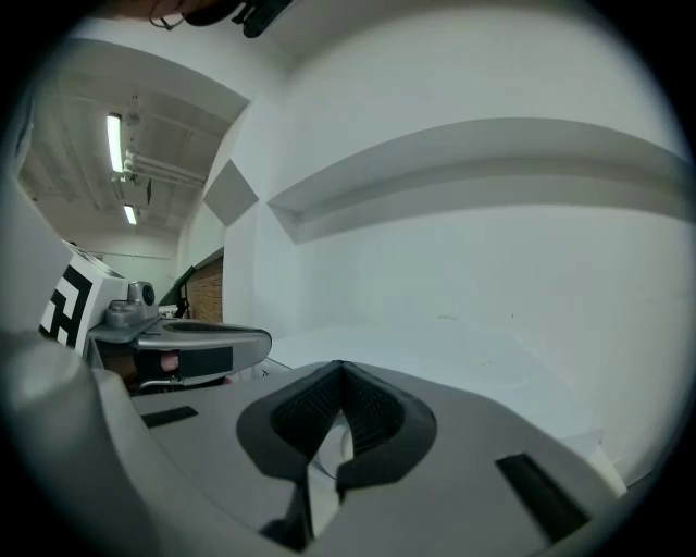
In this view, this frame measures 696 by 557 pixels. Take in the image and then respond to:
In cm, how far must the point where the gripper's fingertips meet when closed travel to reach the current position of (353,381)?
2.1

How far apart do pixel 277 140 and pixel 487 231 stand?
93.0 cm

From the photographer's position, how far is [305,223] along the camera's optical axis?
0.69m

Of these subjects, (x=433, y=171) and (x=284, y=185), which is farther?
(x=284, y=185)

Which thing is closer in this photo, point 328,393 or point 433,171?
point 328,393

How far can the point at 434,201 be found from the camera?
0.42 meters

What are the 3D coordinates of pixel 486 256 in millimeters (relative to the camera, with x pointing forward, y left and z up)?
(341, -351, 57)

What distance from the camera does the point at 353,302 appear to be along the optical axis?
1.781ft

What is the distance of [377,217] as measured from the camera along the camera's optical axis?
1.670 ft

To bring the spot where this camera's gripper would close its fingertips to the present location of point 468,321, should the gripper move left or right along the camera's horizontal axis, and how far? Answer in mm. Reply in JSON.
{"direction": "right", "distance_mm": 315}

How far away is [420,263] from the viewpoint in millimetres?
434

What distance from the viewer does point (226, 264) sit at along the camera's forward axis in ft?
2.38

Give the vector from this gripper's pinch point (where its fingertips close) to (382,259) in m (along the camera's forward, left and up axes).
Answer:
(0.389, -0.113, 0.113)

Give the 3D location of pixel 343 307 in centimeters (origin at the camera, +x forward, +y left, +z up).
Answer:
(56.4, 1.6, -9.9)

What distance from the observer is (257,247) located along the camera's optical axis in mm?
568

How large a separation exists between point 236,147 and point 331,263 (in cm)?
61.8

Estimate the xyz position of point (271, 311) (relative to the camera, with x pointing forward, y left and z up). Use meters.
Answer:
(0.597, 0.296, -0.127)

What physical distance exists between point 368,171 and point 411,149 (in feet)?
0.48

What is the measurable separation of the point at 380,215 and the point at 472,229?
0.903 feet

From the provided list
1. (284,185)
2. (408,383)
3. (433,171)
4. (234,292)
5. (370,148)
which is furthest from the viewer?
(234,292)

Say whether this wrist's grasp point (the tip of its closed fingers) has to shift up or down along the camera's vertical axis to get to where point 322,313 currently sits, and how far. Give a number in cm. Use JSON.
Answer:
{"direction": "down", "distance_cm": 8.0}

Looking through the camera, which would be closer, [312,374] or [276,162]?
[312,374]

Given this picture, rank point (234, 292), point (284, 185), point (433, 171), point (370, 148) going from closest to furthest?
1. point (370, 148)
2. point (433, 171)
3. point (284, 185)
4. point (234, 292)

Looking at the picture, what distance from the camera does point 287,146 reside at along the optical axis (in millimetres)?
571

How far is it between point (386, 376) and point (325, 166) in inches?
20.95

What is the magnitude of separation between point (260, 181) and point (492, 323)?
3.030 ft

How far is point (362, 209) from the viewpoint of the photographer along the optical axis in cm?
54.1
